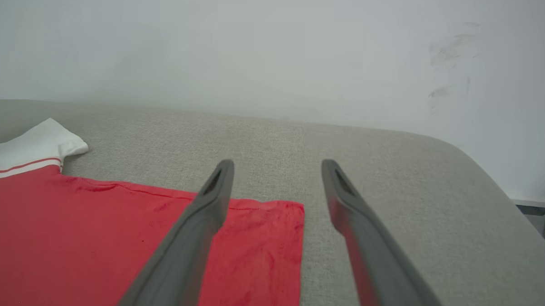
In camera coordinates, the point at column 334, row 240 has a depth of 207 mm.
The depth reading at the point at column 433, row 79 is 479 mm.
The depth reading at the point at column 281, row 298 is 166 mm.
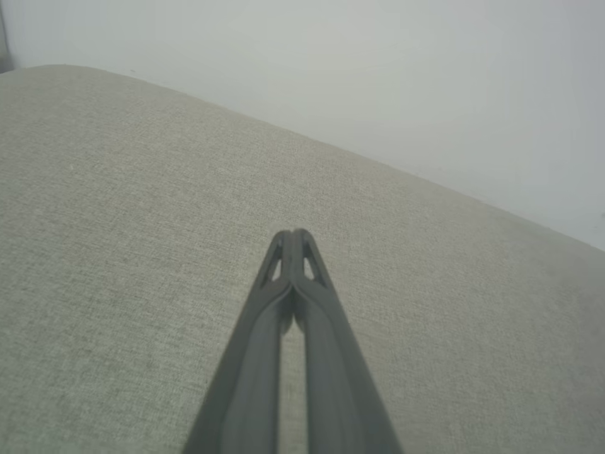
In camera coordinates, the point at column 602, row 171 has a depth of 645 mm.
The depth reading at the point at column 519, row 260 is 373 mm.
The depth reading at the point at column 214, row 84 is 631 mm.
